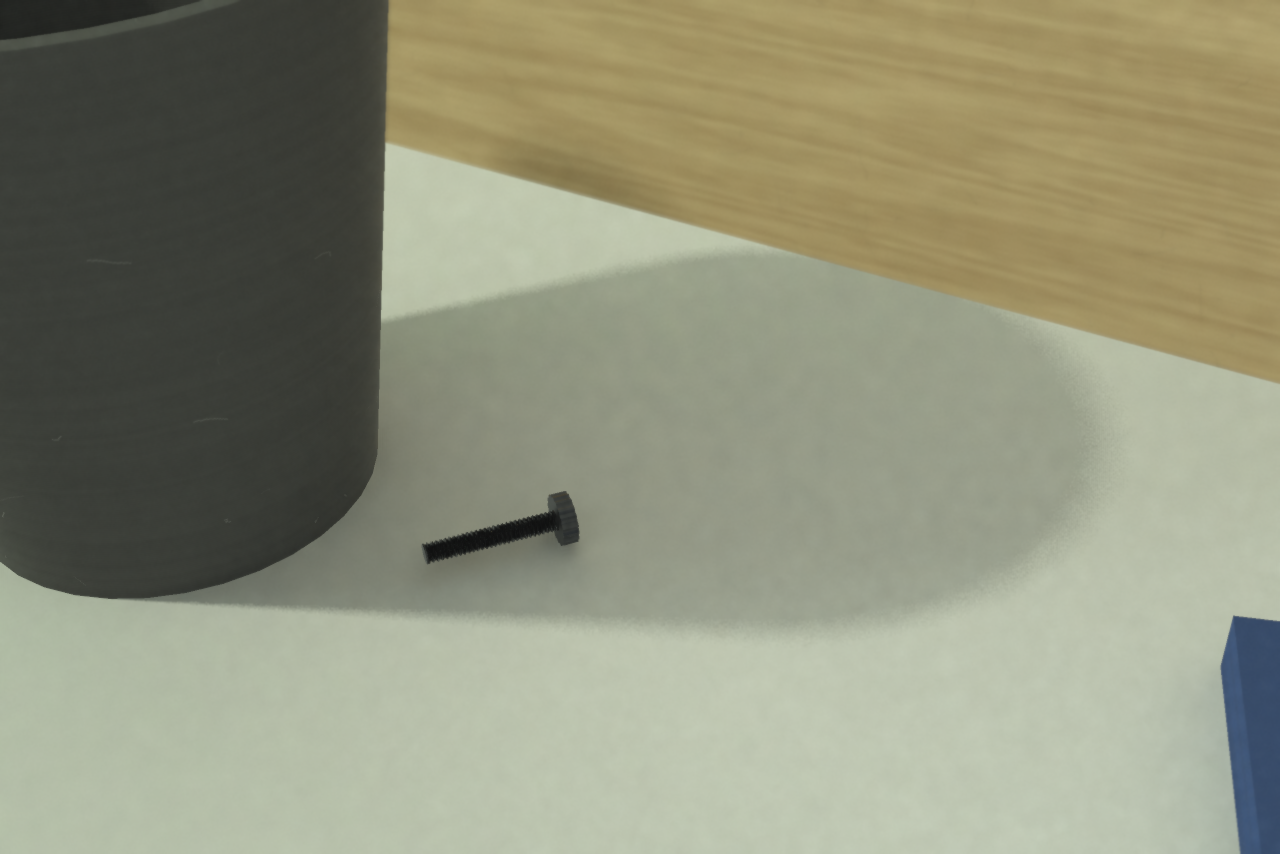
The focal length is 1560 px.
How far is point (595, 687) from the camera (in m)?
0.19
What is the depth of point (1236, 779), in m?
0.17
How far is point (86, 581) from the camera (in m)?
0.20
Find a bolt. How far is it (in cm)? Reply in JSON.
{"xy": [511, 531], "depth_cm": 20.9}
